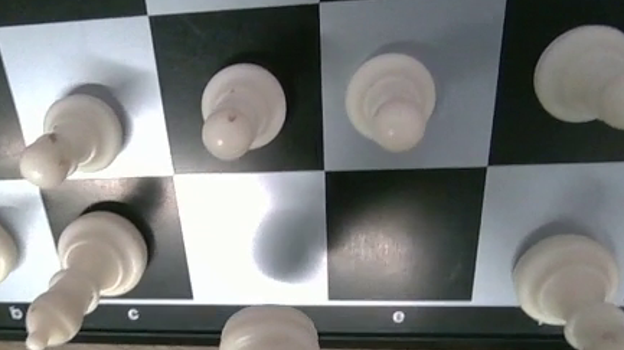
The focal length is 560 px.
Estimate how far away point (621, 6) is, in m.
0.093
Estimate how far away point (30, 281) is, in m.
0.138
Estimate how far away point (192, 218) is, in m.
0.123
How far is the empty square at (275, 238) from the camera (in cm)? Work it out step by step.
Actual span ≈ 3.1 cm
Endpoints: (185, 240), (324, 237)
Span in pixels = √((324 - 185)² + (240 - 237)²) = 139 px
Distance = focal length · actual span / span in pixels = 560 · 3.1 / 139 = 12.5 cm
